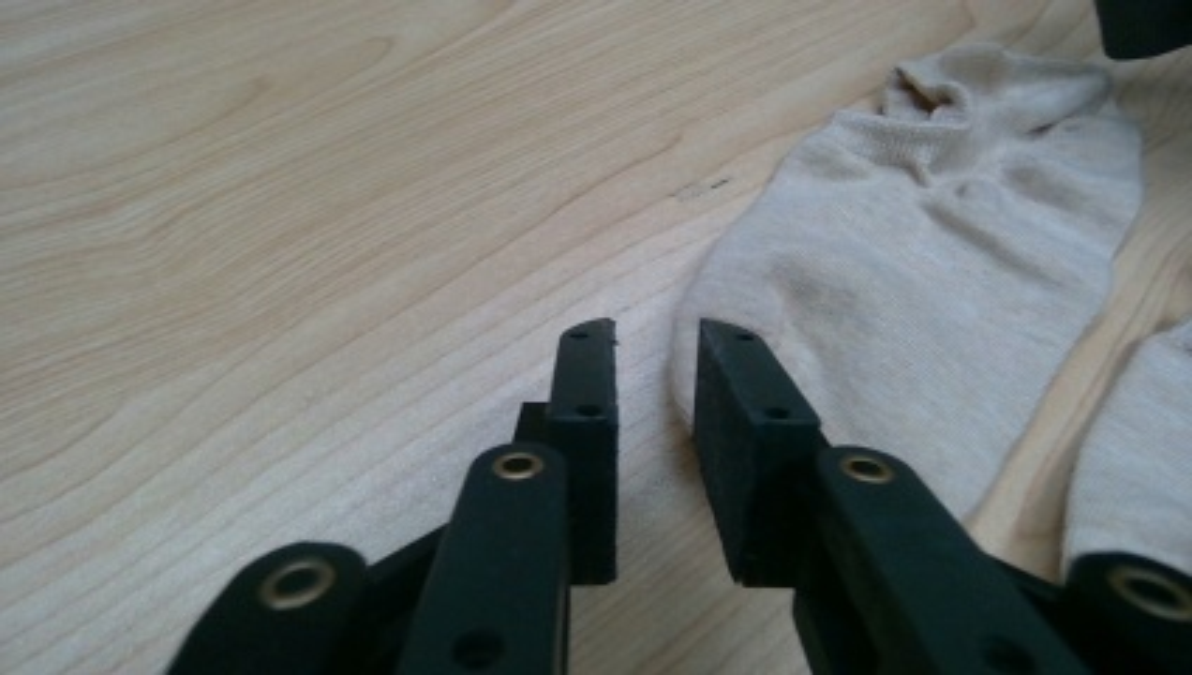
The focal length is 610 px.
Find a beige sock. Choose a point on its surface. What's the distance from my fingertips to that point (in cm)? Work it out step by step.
Where the fingertips would meet: pixel (648, 378), depth ≈ 11.4 cm
Beige sock: pixel (912, 260), depth ≈ 15.5 cm
Ahead = object depth - fingertip depth = 15.5 - 11.4 = 4.1 cm
Right of the fingertips ≈ 7.1 cm
Down from the fingertips ≈ -2.7 cm
Total distance = √(ahead² + right² + down²) = √(4.1² + 7.1² + (-2.7)²) = 8.6 cm
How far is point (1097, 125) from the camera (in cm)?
18.5
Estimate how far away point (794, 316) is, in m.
0.134
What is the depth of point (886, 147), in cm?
17.5
